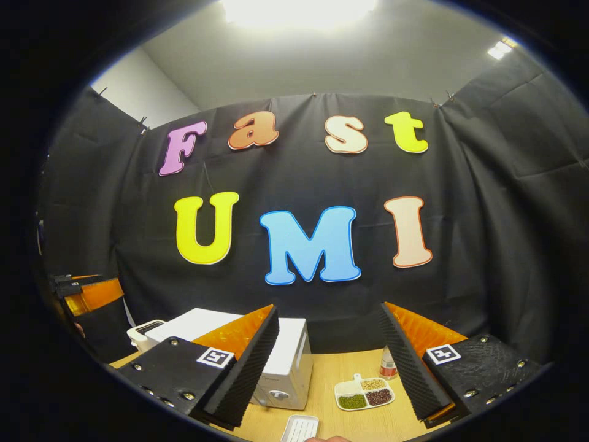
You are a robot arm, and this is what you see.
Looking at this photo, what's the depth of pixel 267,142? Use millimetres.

~757 millimetres

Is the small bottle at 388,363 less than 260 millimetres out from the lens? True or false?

False

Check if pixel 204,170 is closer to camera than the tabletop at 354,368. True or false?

False

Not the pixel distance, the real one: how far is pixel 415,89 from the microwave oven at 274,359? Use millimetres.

~2574 millimetres

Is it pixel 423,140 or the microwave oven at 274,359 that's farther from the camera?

Pixel 423,140

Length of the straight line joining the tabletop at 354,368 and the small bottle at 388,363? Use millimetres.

~156 millimetres

